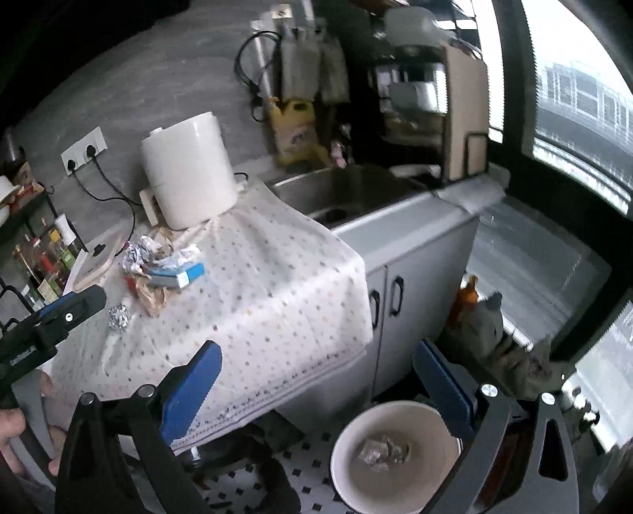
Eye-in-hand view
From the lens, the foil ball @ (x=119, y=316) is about 301 millimetres away.
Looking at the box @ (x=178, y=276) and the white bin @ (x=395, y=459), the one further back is the white bin.
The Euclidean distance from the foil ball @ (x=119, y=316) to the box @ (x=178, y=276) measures 136 millimetres.
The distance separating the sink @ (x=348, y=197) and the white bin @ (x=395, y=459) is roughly 762 millimetres.
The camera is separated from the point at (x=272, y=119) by 634 millimetres.
